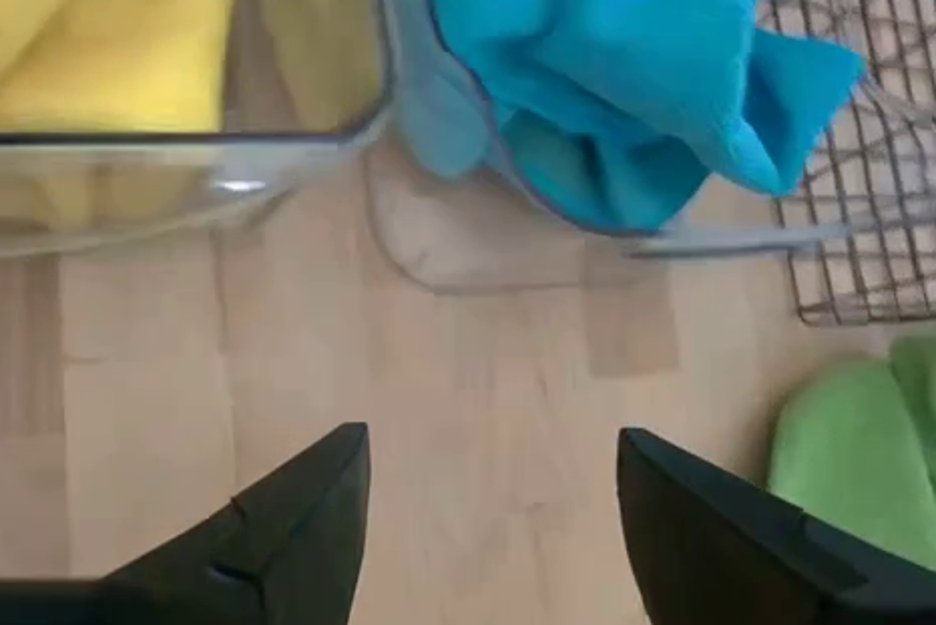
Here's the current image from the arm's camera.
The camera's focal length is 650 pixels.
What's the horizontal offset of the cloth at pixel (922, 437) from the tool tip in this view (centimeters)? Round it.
19 centimeters to the right
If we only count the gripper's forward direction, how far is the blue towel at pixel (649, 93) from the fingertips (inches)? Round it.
4 inches
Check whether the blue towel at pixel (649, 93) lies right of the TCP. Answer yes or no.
Yes
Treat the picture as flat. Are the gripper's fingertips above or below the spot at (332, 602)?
Above
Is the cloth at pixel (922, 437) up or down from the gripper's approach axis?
Down
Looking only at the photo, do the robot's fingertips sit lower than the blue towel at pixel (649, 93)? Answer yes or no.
Yes
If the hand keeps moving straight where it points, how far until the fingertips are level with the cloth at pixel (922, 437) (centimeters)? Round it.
14 centimeters
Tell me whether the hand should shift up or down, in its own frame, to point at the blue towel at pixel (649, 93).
Up
